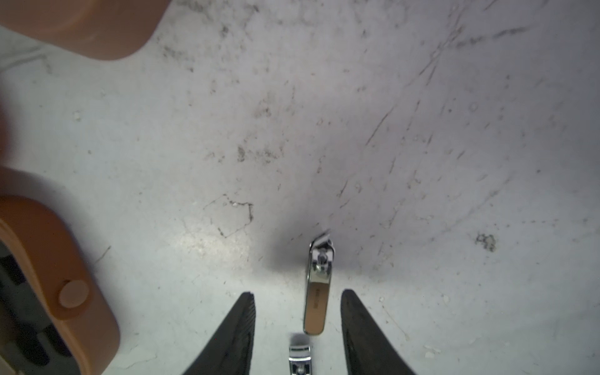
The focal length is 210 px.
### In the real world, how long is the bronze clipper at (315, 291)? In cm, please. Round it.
~6 centimetres

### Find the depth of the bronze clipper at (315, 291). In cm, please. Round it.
~11 centimetres

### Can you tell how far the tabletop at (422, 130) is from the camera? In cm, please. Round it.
~10 centimetres

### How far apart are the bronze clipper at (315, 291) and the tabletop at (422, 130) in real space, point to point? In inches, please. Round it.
~4 inches

